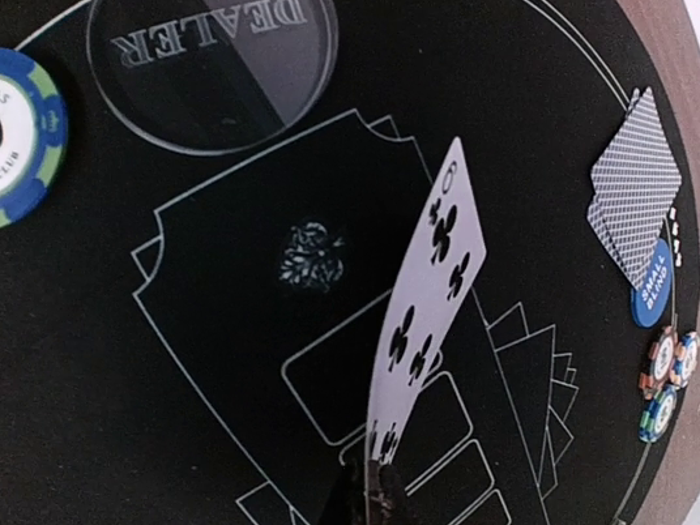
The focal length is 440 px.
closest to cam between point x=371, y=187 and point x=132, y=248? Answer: point x=132, y=248
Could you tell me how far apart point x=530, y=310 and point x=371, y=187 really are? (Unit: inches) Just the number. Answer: 3
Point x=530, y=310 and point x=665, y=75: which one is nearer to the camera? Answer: point x=530, y=310
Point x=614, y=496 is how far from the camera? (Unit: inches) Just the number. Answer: 9
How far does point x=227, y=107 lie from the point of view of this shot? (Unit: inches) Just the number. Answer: 4
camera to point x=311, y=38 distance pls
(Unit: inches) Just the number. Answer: 4
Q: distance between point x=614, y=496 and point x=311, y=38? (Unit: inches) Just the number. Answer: 12
